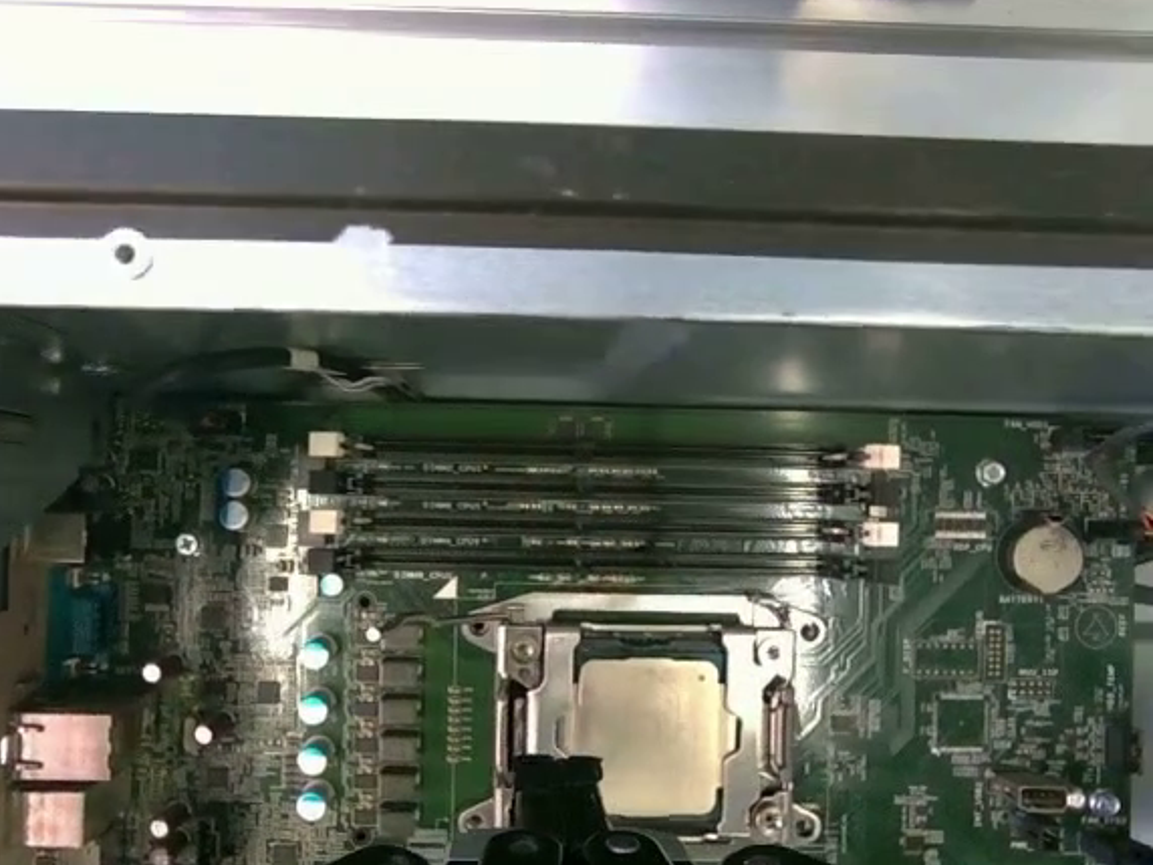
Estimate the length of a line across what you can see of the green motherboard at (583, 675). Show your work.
Real span: about 30.3 cm
Endpoints: (52, 663), (1128, 688)
Span in pixels = sqrt((1128 - 52)^2 + (688 - 663)^2) = 1076 px
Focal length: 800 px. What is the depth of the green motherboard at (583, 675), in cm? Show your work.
Distance from the camera = focal length * real span / span in pixels = 800 * 30.3 / 1076 = 22.5 cm
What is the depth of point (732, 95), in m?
0.26
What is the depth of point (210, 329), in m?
0.15
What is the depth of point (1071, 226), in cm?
7.8
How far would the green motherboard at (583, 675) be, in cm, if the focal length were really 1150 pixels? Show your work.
Distance from the camera = focal length * real span / span in pixels = 1150 * 30.3 / 1076 = 32.4 cm
